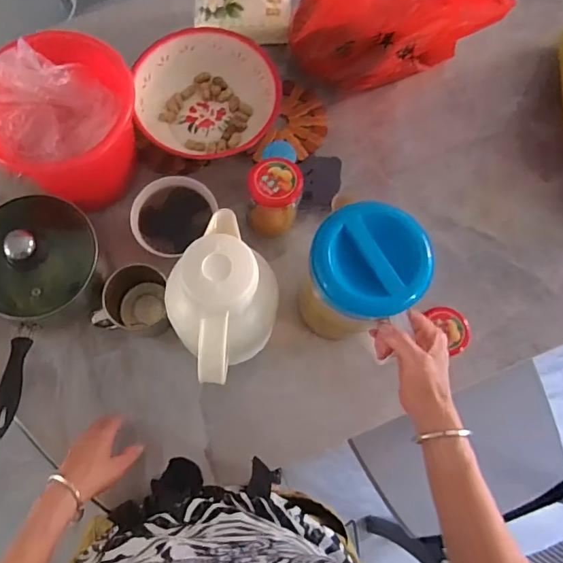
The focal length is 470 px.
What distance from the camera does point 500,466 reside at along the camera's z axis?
1059 mm

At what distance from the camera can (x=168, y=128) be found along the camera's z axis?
0.75 metres

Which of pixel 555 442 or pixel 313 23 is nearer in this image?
pixel 313 23

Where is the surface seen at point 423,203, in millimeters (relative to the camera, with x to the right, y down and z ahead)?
(223, -125, 802)

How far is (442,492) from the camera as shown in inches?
18.33

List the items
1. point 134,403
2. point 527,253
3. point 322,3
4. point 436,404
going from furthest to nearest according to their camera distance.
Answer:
point 527,253 → point 322,3 → point 134,403 → point 436,404

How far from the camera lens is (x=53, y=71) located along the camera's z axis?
1.865 feet

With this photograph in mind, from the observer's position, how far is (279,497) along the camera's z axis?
0.52 meters

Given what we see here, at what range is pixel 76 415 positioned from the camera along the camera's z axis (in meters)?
0.64

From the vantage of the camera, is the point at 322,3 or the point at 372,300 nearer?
the point at 372,300

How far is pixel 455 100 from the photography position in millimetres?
838

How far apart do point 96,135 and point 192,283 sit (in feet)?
1.04

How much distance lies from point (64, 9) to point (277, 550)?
1.58 meters

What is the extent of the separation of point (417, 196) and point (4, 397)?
680 mm

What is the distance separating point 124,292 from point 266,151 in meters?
0.30

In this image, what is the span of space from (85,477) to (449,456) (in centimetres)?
36.2

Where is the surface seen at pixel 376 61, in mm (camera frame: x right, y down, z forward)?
(131, -317, 713)

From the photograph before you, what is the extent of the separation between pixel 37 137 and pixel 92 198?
11.9 centimetres

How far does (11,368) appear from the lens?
1.798ft

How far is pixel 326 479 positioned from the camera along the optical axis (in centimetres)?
132.0

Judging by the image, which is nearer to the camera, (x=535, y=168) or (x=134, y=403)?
(x=134, y=403)

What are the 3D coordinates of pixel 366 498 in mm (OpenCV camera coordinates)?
(222, 592, 1301)

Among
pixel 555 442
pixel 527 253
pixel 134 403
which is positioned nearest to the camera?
pixel 134 403
